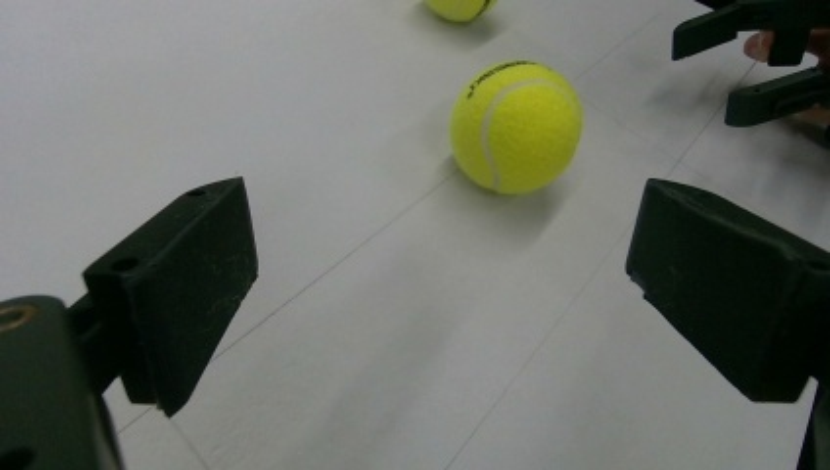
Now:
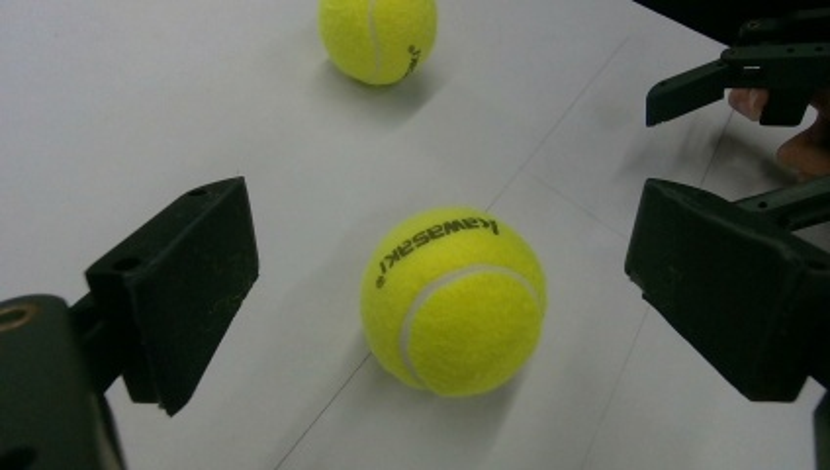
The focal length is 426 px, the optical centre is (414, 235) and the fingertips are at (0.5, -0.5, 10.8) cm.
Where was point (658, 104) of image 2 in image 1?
[682, 40]
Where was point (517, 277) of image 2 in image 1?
[565, 93]
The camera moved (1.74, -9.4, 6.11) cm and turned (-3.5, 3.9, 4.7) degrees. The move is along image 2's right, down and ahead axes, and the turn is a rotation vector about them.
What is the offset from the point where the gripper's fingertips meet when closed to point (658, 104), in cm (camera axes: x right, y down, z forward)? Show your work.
In image 1: (682, 40)
Lens distortion: small
With the camera's turn undone = (682, 40) rotated by (3.5, -3.9, -4.7) degrees = (633, -4)
Parallax in y = -4 - 104 = -108 px
Pixels from centre = -4 - 235 = -239 px
Depth = (focal length · move down - pixels from centre · move ahead) / parallax = (426 · (-9.4) - (-239) · 6.11) / (-108) = (-4004.4 - (-1460.29)) / (-108) = -2544.11 / (-108) = 23.6 cm
Right of the camera ≈ 13.7 cm
Down from the camera ≈ -7.3 cm
Offset = (right, down, depth) - fingertips = (13.7, -7.3, 23.6) - (0.5, -0.5, 10.8) = (13.2, -6.8, 12.8) cm
Would closing now pinch that exact spot? no
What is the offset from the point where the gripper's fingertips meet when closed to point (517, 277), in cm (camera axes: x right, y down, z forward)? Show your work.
In image 1: (565, 93)
Lens distortion: small
With the camera's turn undone = (565, 93) rotated by (3.5, -3.9, -4.7) degrees = (523, 56)
Parallax in y = 56 - 277 = -221 px
Pixels from centre = 56 - 235 = -179 px
Depth = (focal length · move down - pixels from centre · move ahead) / parallax = (426 · (-9.4) - (-179) · 6.11) / (-221) = (-4004.4 - (-1093.69)) / (-221) = -2910.71 / (-221) = 13.2 cm
Right of the camera = (x - centre x) · depth / focal length = (517 - 414) · 13.2 / 426 = 3.2 cm
Down from the camera = (y - centre y) · depth / focal length = (277 - 235) · 13.2 / 426 = 1.3 cm
Offset = (right, down, depth) - fingertips = (3.2, 1.3, 13.2) - (0.5, -0.5, 10.8) = (2.7, 1.8, 2.4) cm
Would closing now pinch that exact spot? no
